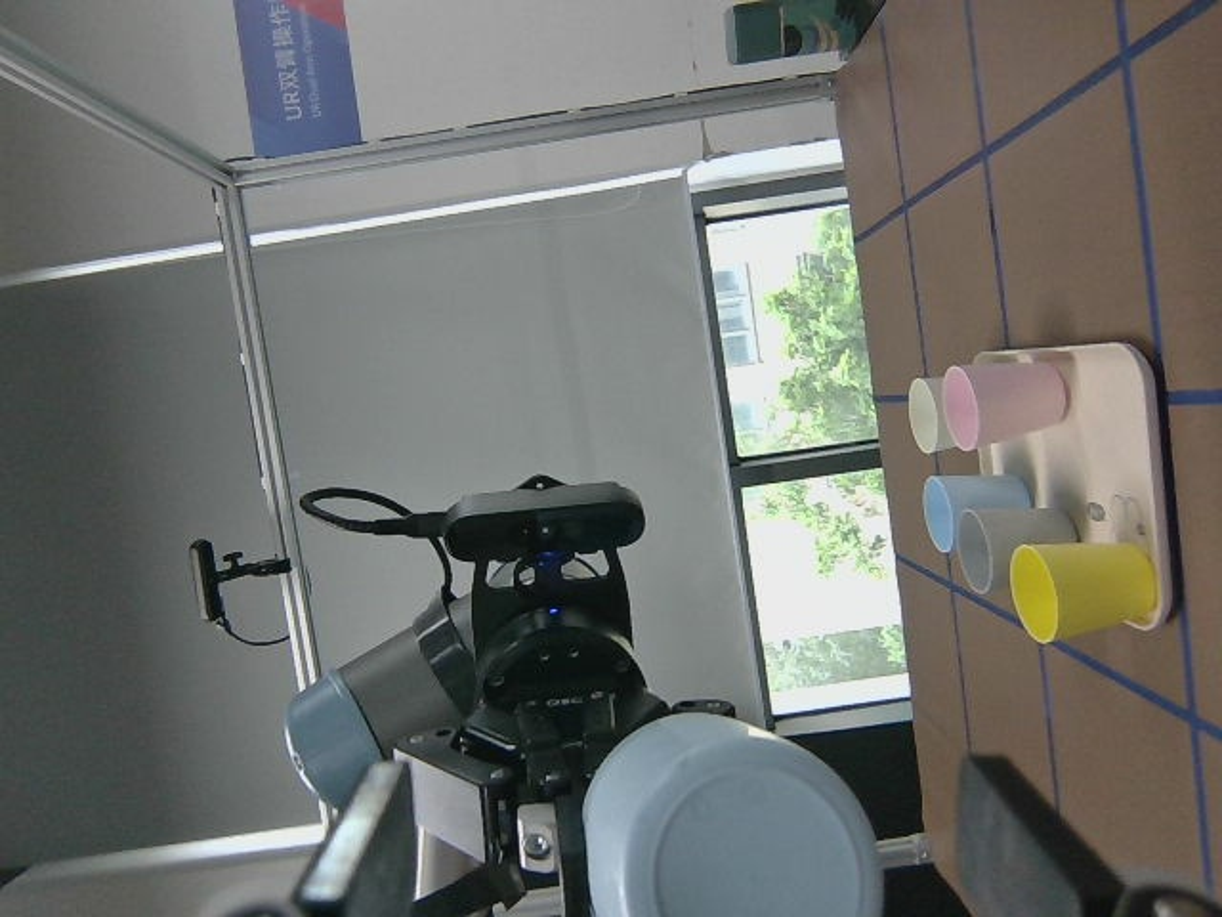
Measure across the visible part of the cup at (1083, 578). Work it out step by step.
Actual size ≈ 6.5 cm
Endpoints: (1082, 545), (1085, 631)
Size in the image = √((1085 - 1082)² + (631 - 545)²) = 86 px
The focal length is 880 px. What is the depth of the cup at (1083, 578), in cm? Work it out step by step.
Distance = focal length · actual size / size in the image = 880 · 6.5 / 86 = 66.5 cm
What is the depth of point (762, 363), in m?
2.48
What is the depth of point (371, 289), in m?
2.26
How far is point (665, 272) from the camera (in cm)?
222.9
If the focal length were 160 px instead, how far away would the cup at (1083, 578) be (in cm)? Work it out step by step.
Distance = focal length · actual size / size in the image = 160 · 6.5 / 86 = 12.1 cm
